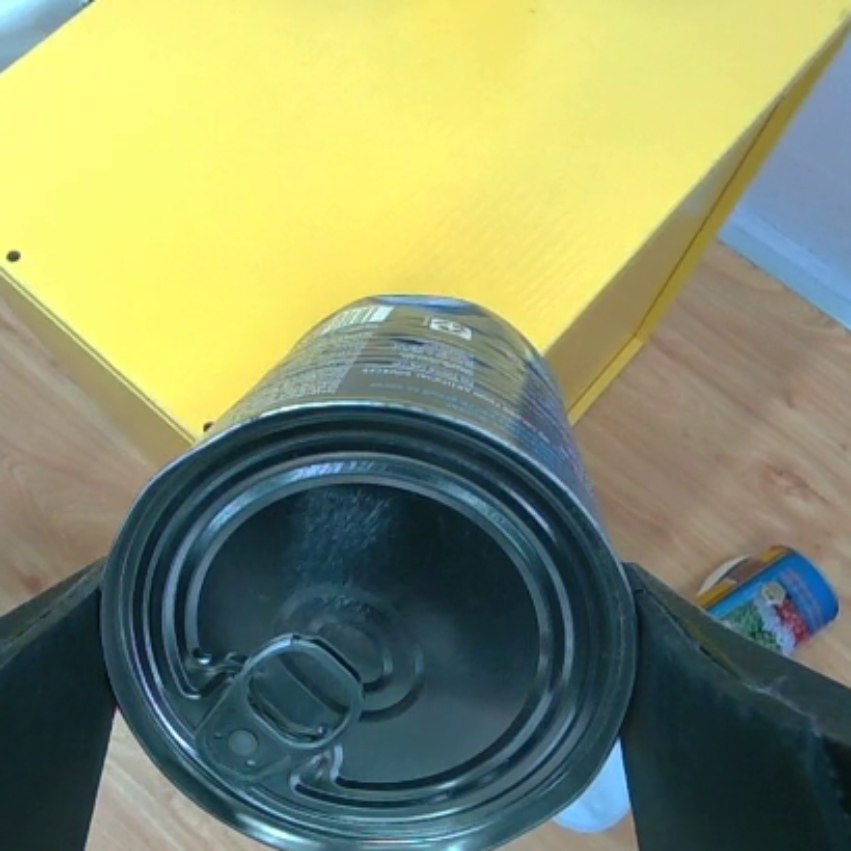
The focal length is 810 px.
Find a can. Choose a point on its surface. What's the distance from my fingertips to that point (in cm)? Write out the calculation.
Where the fingertips would meet: at (369, 582), depth ≈ 14.9 cm
Can: at (372, 636), depth ≈ 12.1 cm
Forward = object depth - fingertip depth = 12.1 - 14.9 = -2.8 cm
Right of the fingertips ≈ 0.2 cm
Down from the fingertips ≈ 0.4 cm
Distance = √(forward² + right² + down²) = √((-2.8)² + 0.2² + 0.4²) = 2.8 cm
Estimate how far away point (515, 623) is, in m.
0.120
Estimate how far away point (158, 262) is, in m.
0.294
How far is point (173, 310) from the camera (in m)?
0.289
